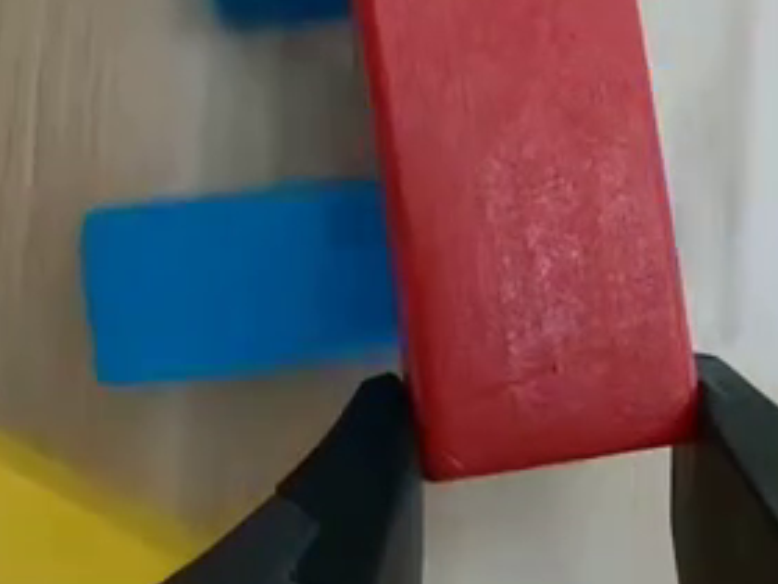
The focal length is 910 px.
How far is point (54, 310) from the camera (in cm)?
13.7
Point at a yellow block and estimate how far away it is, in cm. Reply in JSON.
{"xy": [9, 532], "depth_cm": 12.2}
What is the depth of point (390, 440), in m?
0.09
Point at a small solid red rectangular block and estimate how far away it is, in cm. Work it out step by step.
Position in the image: (548, 346)
Endpoints: (387, 199), (659, 157)
Size in pixels = √((659 - 387)² + (199 - 157)²) = 275 px
Actual size ≈ 2.8 cm
Distance from the camera = focal length · actual size / size in pixels = 910 · 2.8 / 275 = 9.3 cm
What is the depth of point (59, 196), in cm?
13.8
